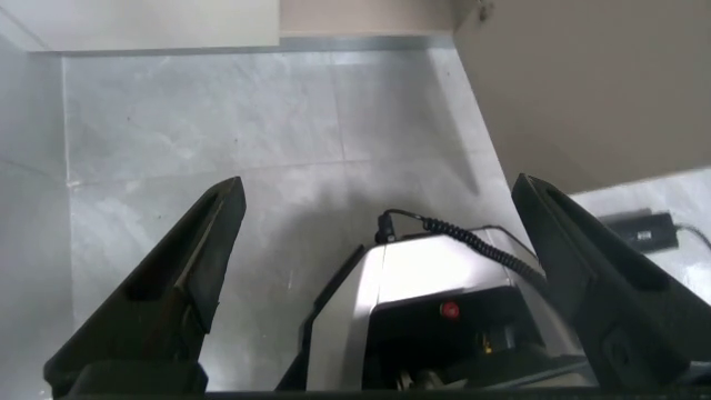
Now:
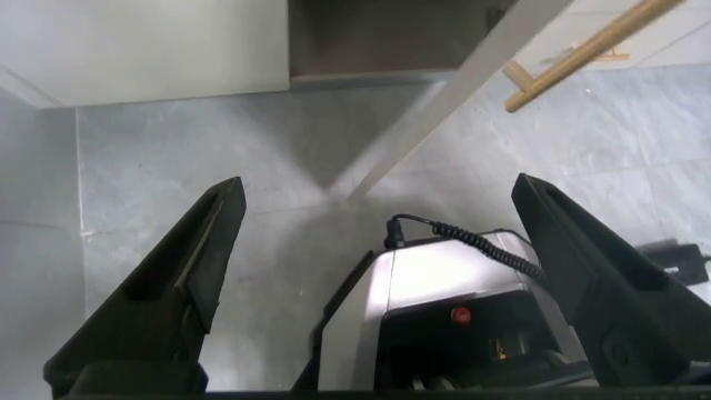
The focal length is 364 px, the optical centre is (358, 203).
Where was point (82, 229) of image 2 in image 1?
[69, 179]
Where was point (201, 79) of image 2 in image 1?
[191, 27]
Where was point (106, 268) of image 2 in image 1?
[92, 218]
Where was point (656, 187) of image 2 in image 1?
hidden
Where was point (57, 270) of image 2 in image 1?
[43, 214]
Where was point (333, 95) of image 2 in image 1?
[323, 56]
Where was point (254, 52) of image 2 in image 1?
out of view
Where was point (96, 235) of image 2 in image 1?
[82, 185]
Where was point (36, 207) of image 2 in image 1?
[22, 148]
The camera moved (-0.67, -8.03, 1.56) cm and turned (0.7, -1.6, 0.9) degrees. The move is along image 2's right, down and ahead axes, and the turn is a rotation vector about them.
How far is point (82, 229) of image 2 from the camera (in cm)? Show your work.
Match in image 1: (69, 179)
Lens distortion: too large to triangulate
Depth ~ 69.2 cm
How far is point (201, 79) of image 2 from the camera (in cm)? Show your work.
Match in image 1: (191, 27)
Lens distortion: small
Without the rotation = (191, 27) rotated by (-0.7, 1.6, -0.9) degrees = (201, 37)
Parallax in y = 37 - 79 = -42 px
Pixels from centre = 37 - 203 = -166 px
Depth = (focal length * move down - pixels from centre * move ahead) / parallax = (364 * (-8.03) - (-166) * 1.56) / (-42) = (-2922.92 - (-258.96)) / (-42) = -2663.96 / (-42) = 63.4 cm
